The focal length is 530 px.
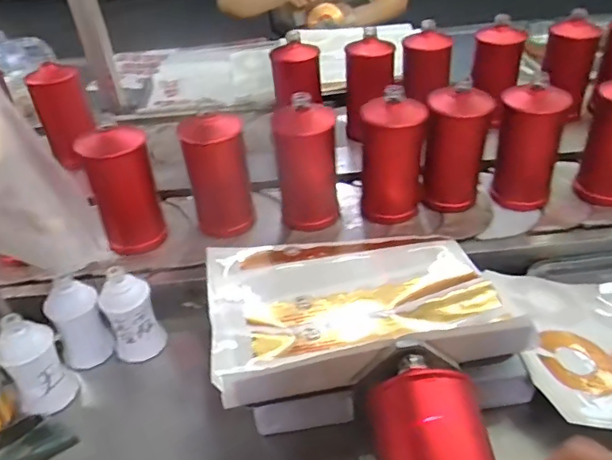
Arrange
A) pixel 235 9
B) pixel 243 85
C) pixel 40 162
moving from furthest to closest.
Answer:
1. pixel 235 9
2. pixel 243 85
3. pixel 40 162

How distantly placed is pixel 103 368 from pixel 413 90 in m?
0.748

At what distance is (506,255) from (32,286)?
0.641 m

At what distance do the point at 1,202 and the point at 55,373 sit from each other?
0.653 ft

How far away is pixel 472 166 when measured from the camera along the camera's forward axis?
786mm

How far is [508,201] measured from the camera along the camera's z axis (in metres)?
0.818

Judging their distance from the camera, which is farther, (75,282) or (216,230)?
(216,230)

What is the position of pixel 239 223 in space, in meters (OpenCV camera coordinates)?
(-0.097, -0.010, 0.771)

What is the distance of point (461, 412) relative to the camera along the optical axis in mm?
394

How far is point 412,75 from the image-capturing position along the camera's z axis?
104.2cm

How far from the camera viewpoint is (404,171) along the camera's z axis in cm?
75.0

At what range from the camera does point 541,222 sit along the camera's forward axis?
0.760 metres

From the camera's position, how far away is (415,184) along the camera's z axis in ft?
2.566

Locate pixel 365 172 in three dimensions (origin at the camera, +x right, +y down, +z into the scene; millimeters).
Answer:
(88, -84, 771)

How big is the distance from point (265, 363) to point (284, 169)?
31.7cm

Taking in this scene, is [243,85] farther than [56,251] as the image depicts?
Yes

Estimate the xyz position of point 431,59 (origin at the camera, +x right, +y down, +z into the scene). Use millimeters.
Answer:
(236, -320, 990)

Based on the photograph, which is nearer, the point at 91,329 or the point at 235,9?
the point at 91,329

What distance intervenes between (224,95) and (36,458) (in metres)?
0.953

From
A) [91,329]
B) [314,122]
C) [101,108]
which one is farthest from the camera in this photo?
[101,108]

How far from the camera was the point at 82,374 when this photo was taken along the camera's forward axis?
2.072 ft

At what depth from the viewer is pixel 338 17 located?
49.99 inches

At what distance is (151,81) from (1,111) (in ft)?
2.982
